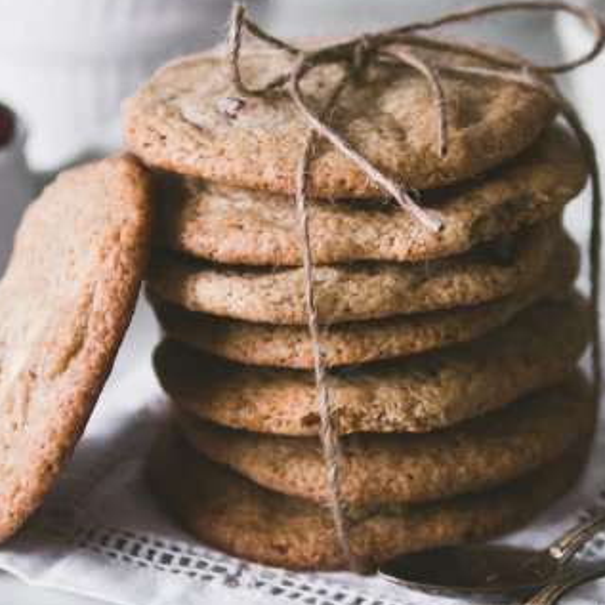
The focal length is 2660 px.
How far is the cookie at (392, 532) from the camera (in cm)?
51.3
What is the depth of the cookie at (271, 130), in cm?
50.2
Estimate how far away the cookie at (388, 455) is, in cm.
50.7
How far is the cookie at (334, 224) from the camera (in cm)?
49.4
